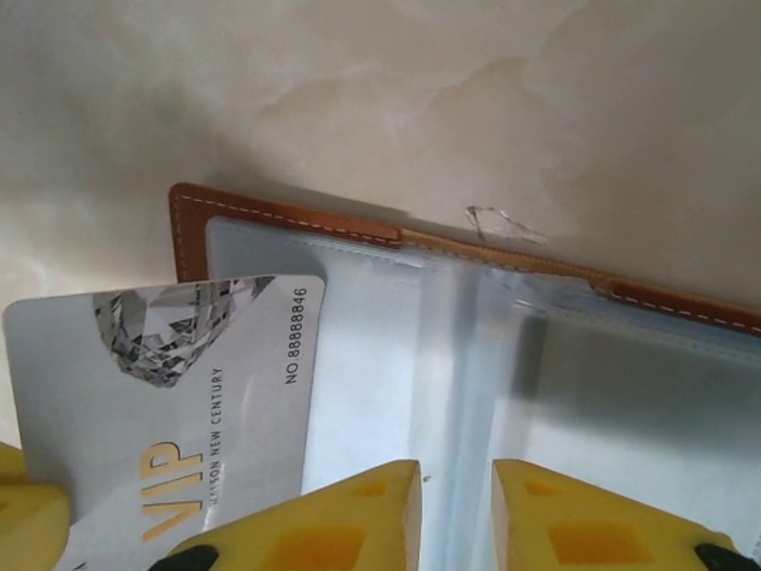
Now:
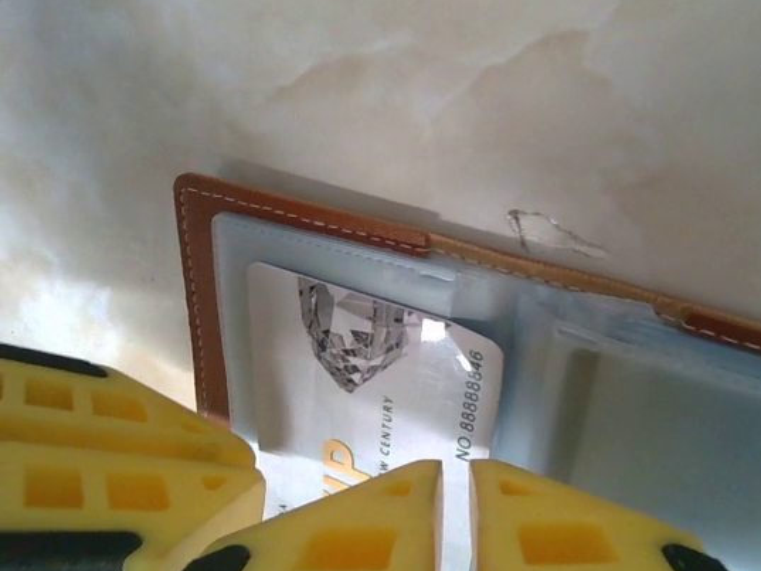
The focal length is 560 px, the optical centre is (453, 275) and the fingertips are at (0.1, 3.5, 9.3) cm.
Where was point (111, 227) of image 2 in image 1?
[101, 235]
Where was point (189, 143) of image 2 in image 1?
[181, 156]
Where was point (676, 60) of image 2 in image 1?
[596, 81]
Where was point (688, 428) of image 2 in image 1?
[619, 380]
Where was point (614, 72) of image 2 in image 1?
[548, 92]
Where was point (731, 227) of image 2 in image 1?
[646, 213]
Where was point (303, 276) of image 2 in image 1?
[292, 271]
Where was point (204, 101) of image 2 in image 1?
[195, 119]
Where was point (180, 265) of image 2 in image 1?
[174, 267]
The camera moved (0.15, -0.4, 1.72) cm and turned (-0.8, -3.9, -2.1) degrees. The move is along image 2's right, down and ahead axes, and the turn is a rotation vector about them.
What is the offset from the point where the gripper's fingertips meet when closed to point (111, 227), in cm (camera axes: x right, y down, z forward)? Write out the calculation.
In image 1: (101, 235)
Lens distortion: small
Corrected for the turn = (101, 235) rotated by (0.8, 3.9, 2.1) degrees = (153, 217)
Parallax in x = 153 − 111 = 42 px
Pixels from centre = 153 − 453 = -300 px
Depth = (focal length × move right − pixels from centre × move ahead) / parallax = (560 × 0.15 − (-300) × 1.72) / 42 = (84 − (-516)) / 42 = 600 / 42 = 14.3 cm
Right of the camera ≈ -8.9 cm
Down from the camera ≈ -1.2 cm
Offset = (right, down, depth) − fingertips = (-8.9, -1.2, 14.3) − (0.1, 3.5, 9.3) = (-9.0, -4.7, 5.0) cm
If I closed now, would that point be between the fingertips? no
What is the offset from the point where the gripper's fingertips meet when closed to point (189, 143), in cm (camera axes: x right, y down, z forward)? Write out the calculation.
In image 1: (181, 156)
Lens distortion: small
Corrected for the turn = (181, 156) rotated by (0.8, 3.9, 2.1) degrees = (230, 143)
Parallax in x = 230 − 189 = 41 px
Pixels from centre = 230 − 453 = -223 px
Depth = (focal length × move right − pixels from centre × move ahead) / parallax = (560 × 0.15 − (-223) × 1.72) / 41 = (84 − (-383.56)) / 41 = 467.56 / 41 = 11.4 cm
Right of the camera = (x − centre x) × depth / focal length = (189 − 453) × 11.4 / 560 = -5.4 cm
Down from the camera = (y − centre y) × depth / focal length = (143 − 275) × 11.4 / 560 = -2.7 cm
Offset = (right, down, depth) − fingertips = (-5.4, -2.7, 11.4) − (0.1, 3.5, 9.3) = (-5.5, -6.2, 2.1) cm
If I closed now, would that point be between the fingertips? no
